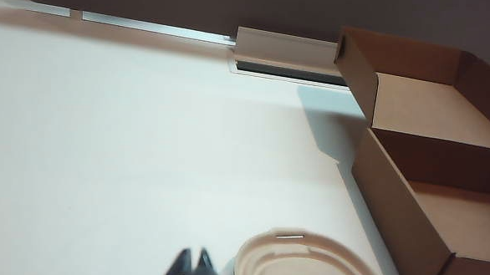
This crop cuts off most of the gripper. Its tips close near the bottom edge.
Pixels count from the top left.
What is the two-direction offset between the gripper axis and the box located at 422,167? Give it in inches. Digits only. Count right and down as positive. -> (9.2, 7.9)
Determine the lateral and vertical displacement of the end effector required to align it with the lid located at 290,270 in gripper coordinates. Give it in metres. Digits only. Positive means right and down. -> (0.055, 0.179)
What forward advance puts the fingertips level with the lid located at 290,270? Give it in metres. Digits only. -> 0.141
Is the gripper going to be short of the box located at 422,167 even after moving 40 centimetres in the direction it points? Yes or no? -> no
